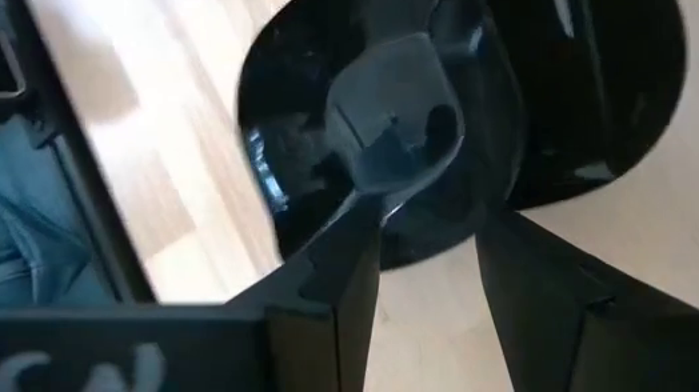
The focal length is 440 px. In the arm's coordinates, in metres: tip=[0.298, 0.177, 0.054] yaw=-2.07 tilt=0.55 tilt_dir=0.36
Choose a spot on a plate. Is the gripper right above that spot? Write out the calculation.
Plate: at (380, 166)
Going straight down, the gripper lands at: (438, 222)
Offset right in the image ≈ -0.016 m
Offset up in the image ≈ 0.014 m
Image right, in the arm's axes = (cos(yaw), sin(yaw)) = (cos(-2.07), sin(-2.07)) = (-0.479, -0.878)
Image up, in the arm's axes = (-sin(yaw), cos(yaw)) = (0.878, -0.479)
Move = offset right × image right + offset up × image up = -0.016 × (-0.479, -0.878) + 0.014 × (0.878, -0.479) = (0.020, 0.007) m
Target = tip + move = (0.298, 0.177) + (0.020, 0.007) = (0.318, 0.184) m
Length of the move = √(0.020² + 0.007²) = 0.021 m
Lined up (within 0.02 m)? 0.021 ≥ 0.02, so no
